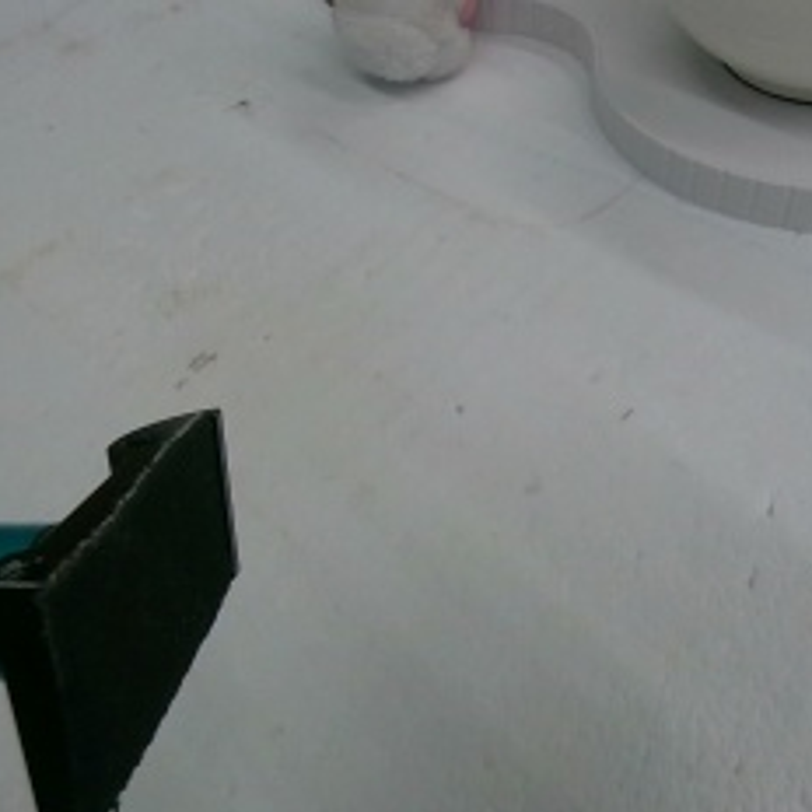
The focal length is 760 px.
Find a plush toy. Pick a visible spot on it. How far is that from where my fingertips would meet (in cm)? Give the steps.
Where the fingertips would meet: pixel (514, 463), depth ≈ 11.2 cm
Plush toy: pixel (407, 36), depth ≈ 28.4 cm
Forward = object depth − fingertip depth = 28.4 − 11.2 = 17.2 cm
Right of the fingertips ≈ -2.6 cm
Down from the fingertips ≈ -15.0 cm
Straight-line distance = √(forward² + right² + down²) = √(17.2² + (-2.6)² + (-15.0)²) = 23.0 cm
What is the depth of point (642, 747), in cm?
14.6
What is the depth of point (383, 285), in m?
0.238
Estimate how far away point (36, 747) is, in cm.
6.6
